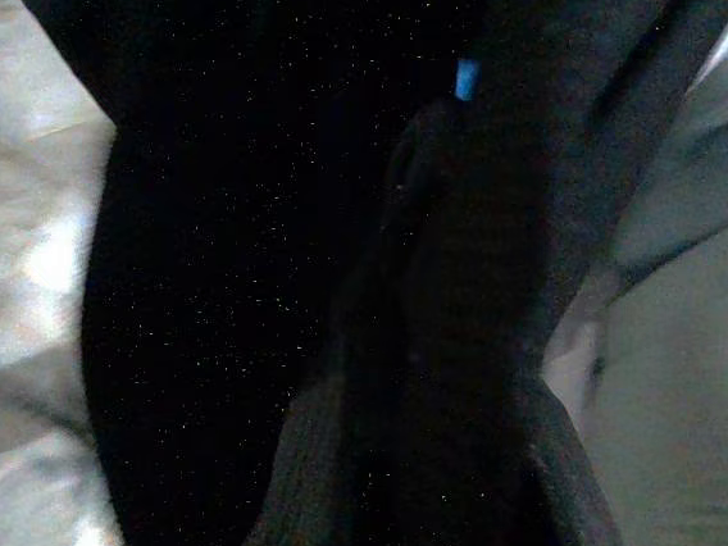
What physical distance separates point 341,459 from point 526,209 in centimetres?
3.8

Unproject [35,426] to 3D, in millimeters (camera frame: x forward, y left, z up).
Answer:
(664, 430, -201)

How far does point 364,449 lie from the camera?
0.200 ft

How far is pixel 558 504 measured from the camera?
6.1cm

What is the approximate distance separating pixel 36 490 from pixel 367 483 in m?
0.751

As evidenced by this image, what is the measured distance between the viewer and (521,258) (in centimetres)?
6.5

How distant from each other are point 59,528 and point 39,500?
0.044 m

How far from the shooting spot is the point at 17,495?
0.625 meters

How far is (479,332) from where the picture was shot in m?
0.066

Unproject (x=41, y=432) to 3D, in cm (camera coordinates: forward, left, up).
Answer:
(66.3, 42.2, -20.9)

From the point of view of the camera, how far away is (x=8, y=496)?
62.1cm

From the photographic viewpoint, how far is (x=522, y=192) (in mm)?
65

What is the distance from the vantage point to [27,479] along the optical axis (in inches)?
25.06

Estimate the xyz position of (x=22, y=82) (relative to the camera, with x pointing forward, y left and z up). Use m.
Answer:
(0.853, 0.570, 0.318)

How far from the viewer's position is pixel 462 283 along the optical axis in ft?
0.221
